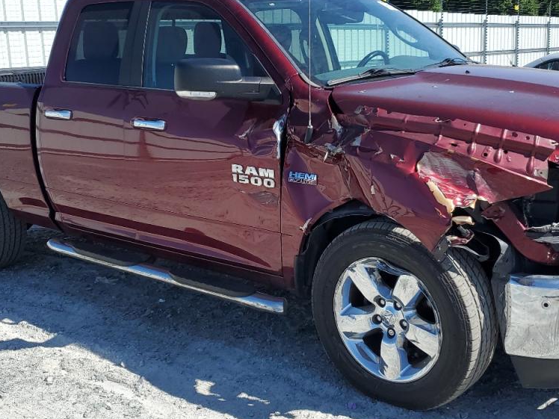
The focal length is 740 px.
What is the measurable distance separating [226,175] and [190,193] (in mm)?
320

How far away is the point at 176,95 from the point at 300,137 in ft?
3.15

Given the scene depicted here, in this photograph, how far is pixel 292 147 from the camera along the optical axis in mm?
3676

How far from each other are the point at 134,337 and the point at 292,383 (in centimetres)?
117

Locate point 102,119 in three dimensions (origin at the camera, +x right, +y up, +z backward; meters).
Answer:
(-1.09, 0.55, -4.57)

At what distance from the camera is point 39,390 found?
3.98m

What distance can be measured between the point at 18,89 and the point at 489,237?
11.4 ft

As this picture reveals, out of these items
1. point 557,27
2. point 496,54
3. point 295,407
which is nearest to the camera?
point 295,407

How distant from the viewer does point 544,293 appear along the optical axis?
3018 mm

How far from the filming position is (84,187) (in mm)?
4828

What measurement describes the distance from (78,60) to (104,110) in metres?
0.54

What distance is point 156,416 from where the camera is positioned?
3.67 metres

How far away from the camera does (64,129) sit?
190 inches

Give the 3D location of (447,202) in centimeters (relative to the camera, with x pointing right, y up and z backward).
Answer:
(70, 3, -307)

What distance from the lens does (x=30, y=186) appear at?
5.25 m

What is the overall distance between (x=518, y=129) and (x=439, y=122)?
1.13 feet

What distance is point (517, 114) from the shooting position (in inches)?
125

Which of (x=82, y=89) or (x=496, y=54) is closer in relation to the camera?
(x=82, y=89)

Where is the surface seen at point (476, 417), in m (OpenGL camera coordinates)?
(0.95, -1.00, -3.53)

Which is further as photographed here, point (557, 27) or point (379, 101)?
point (557, 27)

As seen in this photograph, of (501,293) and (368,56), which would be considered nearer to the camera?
(501,293)

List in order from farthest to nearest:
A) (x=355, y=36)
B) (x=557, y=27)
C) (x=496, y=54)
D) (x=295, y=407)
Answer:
1. (x=557, y=27)
2. (x=496, y=54)
3. (x=355, y=36)
4. (x=295, y=407)

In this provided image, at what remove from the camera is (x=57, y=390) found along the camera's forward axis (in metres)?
3.97
